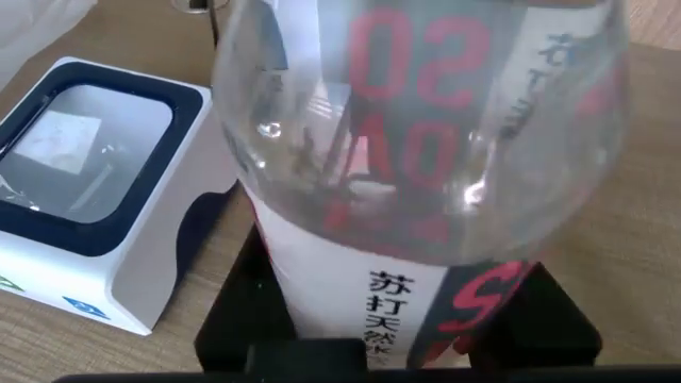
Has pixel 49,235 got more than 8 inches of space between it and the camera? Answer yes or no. no
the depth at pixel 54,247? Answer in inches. around 5.5 inches
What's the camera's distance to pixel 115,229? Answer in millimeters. around 146 millimeters
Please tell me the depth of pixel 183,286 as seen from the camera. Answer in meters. around 0.187 meters
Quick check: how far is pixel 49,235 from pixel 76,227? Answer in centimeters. around 1.0 centimeters
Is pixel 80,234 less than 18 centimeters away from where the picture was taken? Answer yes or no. yes
